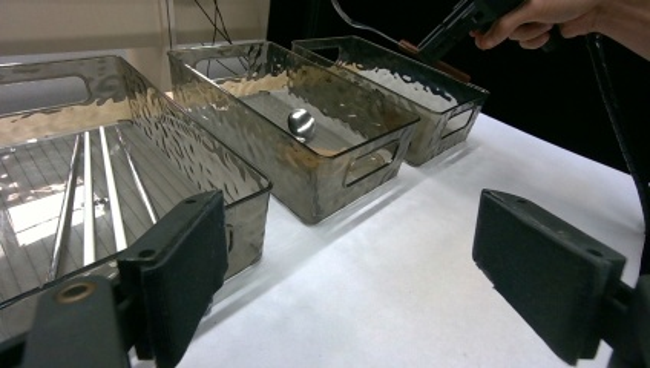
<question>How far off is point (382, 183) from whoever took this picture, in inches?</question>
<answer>14.8 in.</answer>
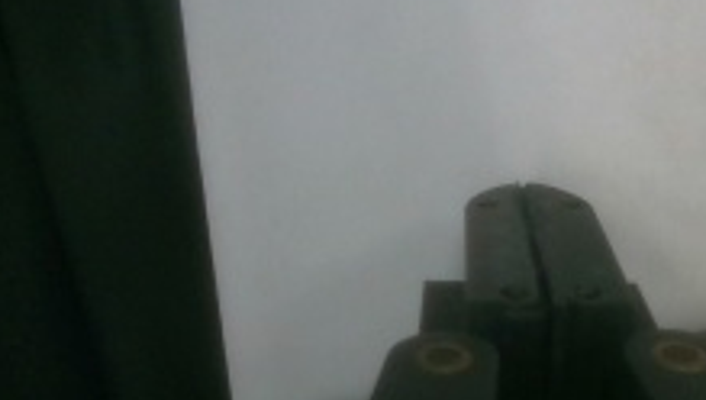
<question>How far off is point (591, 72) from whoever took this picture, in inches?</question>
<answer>4.3 in.</answer>
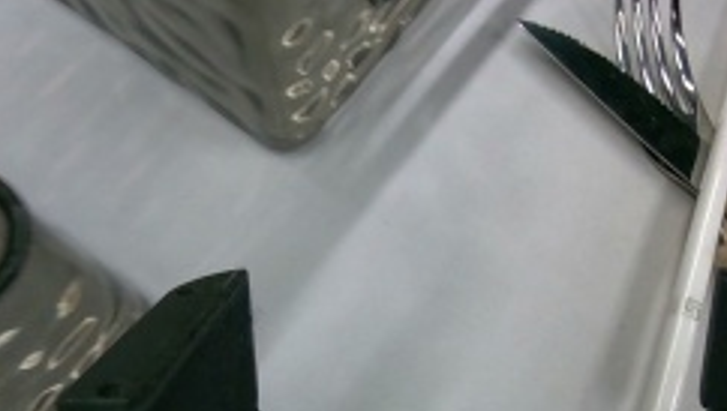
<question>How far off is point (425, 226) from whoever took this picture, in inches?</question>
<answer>7.0 in.</answer>
